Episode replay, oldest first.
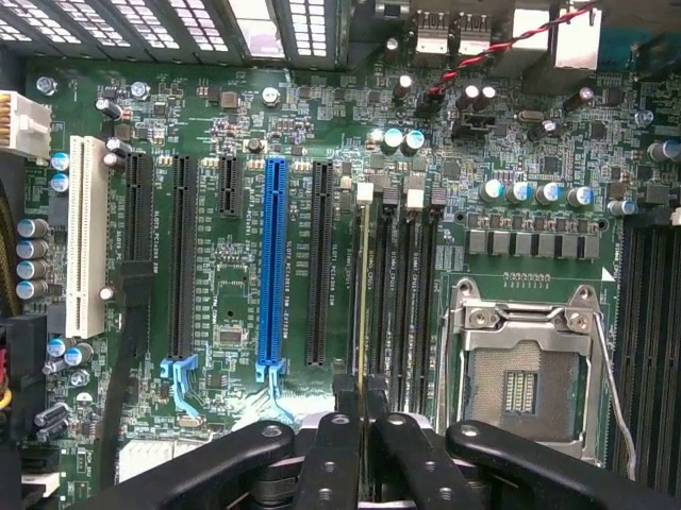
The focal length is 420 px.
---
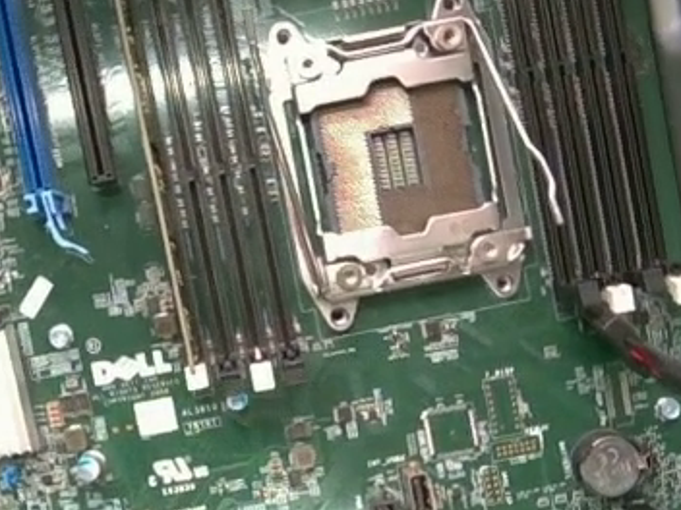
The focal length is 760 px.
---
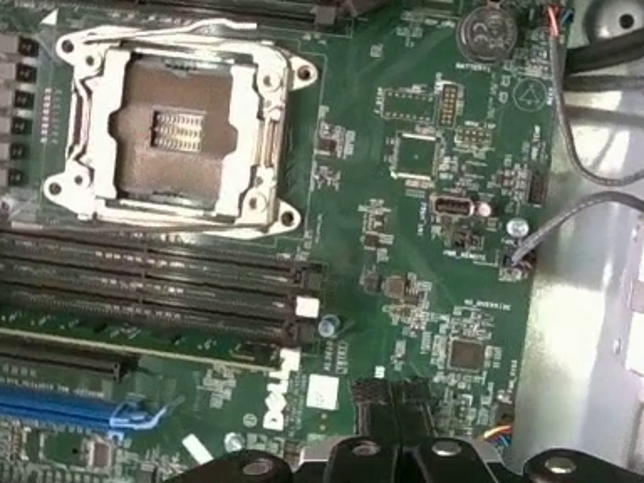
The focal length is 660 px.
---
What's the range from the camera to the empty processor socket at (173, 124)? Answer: 26 cm
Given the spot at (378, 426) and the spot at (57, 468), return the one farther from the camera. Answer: The spot at (57, 468)
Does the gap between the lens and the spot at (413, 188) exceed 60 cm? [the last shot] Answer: No
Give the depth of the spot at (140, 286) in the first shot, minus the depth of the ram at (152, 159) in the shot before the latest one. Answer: -7 cm
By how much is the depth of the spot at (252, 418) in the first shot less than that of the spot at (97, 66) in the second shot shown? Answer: 6 cm
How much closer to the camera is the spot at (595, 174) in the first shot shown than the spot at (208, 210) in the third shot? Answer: 7 cm
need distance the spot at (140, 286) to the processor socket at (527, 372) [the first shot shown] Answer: 17 cm
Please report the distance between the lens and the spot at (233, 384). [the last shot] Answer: 27 cm
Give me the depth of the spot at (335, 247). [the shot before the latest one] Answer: 25 cm
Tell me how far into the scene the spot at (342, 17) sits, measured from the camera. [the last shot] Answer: 23 cm
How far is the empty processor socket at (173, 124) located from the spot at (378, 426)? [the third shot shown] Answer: 17 cm
